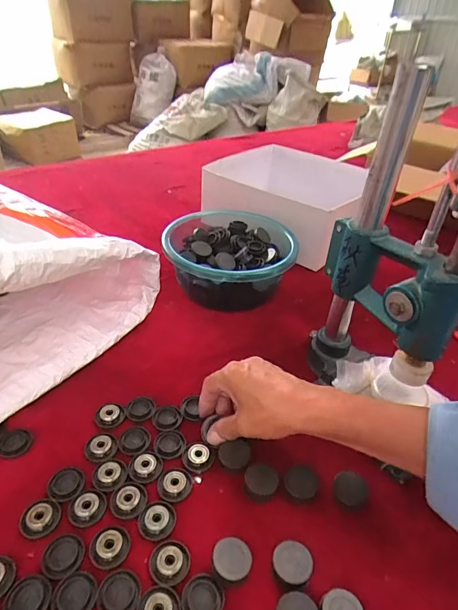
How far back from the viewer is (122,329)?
21.16 inches

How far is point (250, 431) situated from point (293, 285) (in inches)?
13.90

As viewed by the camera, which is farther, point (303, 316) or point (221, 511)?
point (303, 316)

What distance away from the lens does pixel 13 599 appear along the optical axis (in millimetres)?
298

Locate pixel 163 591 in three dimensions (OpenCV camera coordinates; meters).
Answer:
(-0.052, 0.226, 0.305)

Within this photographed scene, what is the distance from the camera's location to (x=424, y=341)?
368 millimetres

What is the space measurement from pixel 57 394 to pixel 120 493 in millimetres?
155

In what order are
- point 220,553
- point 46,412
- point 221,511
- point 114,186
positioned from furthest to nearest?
point 114,186 > point 46,412 > point 221,511 > point 220,553

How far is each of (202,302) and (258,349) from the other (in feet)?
0.442

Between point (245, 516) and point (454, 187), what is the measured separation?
1.122ft

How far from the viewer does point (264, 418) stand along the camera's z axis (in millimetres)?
351

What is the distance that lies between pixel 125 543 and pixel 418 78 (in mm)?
473

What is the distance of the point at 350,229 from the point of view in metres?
0.410

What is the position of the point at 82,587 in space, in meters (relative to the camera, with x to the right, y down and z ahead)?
(-0.116, 0.224, 0.306)

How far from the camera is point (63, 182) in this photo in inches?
37.88

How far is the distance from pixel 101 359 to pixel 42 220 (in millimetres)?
217

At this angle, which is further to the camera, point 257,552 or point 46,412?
point 46,412

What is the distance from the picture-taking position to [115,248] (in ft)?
1.645

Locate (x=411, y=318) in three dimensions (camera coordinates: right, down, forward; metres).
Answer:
(0.171, 0.012, 0.363)

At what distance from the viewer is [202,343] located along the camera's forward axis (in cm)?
54.9

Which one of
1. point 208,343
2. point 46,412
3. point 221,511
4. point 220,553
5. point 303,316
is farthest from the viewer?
point 303,316

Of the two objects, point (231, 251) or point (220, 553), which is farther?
point (231, 251)

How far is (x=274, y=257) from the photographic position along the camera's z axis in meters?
0.616
